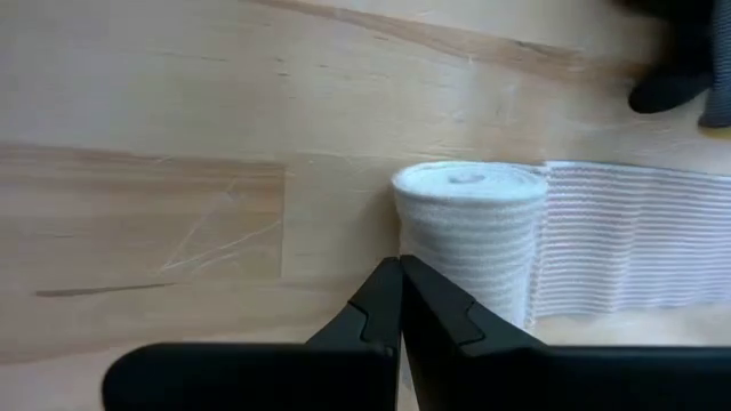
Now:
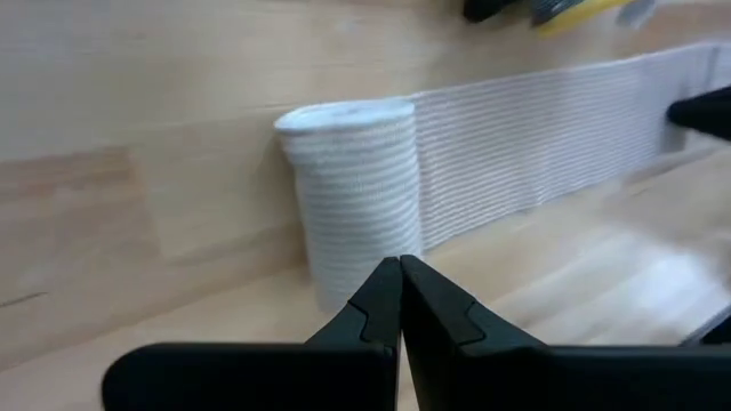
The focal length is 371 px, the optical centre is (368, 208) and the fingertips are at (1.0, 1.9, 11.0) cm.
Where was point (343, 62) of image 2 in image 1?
[496, 123]
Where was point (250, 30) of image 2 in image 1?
[411, 75]
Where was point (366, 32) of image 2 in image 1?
[530, 99]
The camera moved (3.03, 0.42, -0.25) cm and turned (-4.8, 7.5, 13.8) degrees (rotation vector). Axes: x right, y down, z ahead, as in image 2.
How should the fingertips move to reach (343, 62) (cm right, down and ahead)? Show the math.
Same point in image 1: (496, 123)
Lens distortion: small
Corrected for the turn = (496, 123) rotated by (4.8, -7.5, -13.8) degrees = (420, 71)
Disparity in x = 420 − 343 = 77 px
Pixels from centre = 420 − 368 = 52 px
Depth = (focal length × move right − pixels from centre × move ahead) / disparity = (371 × 3.03 − 52 × (-0.25)) / 77 = (1124.13 − (-13)) / 77 = 1137.13 / 77 = 14.8 cm
Right of the camera = (x − centre x) × depth / focal length = (343 − 368) × 14.8 / 371 = -1.0 cm
Down from the camera = (y − centre y) × depth / focal length = (62 − 208) × 14.8 / 371 = -5.8 cm
Offset = (right, down, depth) − fingertips = (-1.0, -5.8, 14.8) − (1.0, 1.9, 11.0) = (-2.0, -7.7, 3.8) cm
Between the fingers? no
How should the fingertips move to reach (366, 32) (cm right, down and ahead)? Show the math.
Same point in image 1: (530, 99)
Lens distortion: small
Corrected for the turn = (530, 99) rotated by (4.8, -7.5, -13.8) degrees = (446, 40)
Disparity in x = 446 − 366 = 80 px
Pixels from centre = 446 − 368 = 78 px
Depth = (focal length × move right − pixels from centre × move ahead) / disparity = (371 × 3.03 − 78 × (-0.25)) / 80 = (1124.13 − (-19.5)) / 80 = 1143.63 / 80 = 14.3 cm
Right of the camera = (x − centre x) × depth / focal length = (366 − 368) × 14.3 / 371 = -0.1 cm
Down from the camera = (y − centre y) × depth / focal length = (32 − 208) × 14.3 / 371 = -6.8 cm
Offset = (right, down, depth) − fingertips = (-0.1, -6.8, 14.3) − (1.0, 1.9, 11.0) = (-1.1, -8.7, 3.3) cm
Between the fingers? no
